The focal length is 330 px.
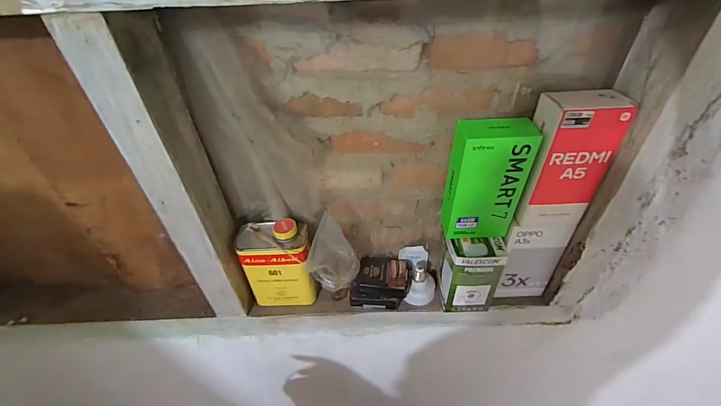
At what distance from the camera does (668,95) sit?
0.358 m

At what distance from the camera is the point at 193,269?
53.4 cm

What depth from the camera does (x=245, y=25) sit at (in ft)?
1.322

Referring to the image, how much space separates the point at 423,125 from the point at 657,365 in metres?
1.899

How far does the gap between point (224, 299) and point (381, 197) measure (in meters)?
0.334

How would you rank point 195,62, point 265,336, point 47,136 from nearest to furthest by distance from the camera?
point 195,62 < point 47,136 < point 265,336

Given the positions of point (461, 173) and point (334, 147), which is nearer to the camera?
point (461, 173)

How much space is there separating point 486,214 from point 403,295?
21.0 centimetres

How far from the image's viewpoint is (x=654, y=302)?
29.68 inches

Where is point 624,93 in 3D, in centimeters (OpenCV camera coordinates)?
(32.6, -13.5, 41.3)

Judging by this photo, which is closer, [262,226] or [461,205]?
[461,205]

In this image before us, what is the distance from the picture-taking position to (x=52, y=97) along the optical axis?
442mm

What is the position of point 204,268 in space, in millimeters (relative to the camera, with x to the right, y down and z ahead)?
(-250, 105, 537)

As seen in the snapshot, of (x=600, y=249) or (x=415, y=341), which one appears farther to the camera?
(x=415, y=341)

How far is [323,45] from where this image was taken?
429 mm

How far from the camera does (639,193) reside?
44.5cm

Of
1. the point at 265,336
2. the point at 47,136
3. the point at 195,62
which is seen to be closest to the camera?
the point at 195,62

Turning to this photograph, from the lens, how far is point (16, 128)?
1.542ft

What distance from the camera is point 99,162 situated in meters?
0.502

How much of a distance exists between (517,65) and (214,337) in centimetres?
72.7

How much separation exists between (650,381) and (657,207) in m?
1.719

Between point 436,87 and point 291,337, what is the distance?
0.551m

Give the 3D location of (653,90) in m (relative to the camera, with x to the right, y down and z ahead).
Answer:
(0.329, -0.126, 0.376)
